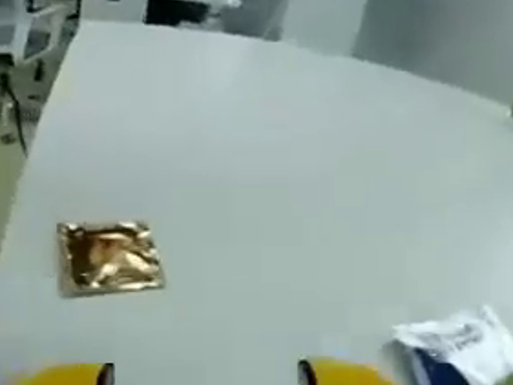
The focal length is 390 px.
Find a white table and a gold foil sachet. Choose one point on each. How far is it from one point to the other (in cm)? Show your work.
White table: pixel (294, 168), depth ≈ 38.6 cm
Gold foil sachet: pixel (108, 256), depth ≈ 23.5 cm
Difference in the image plane ≈ 16.2 cm
Depth difference = 38.6 - 23.5 = 15.1 cm
Distance = sqrt(difference in the image plane^2 + depth difference^2) = sqrt(16.2^2 + 15.1^2) = 22.1 cm
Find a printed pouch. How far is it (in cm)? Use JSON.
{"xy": [477, 371], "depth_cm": 18.4}
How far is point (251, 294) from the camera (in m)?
0.23
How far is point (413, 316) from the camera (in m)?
0.23
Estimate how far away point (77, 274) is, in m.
0.22
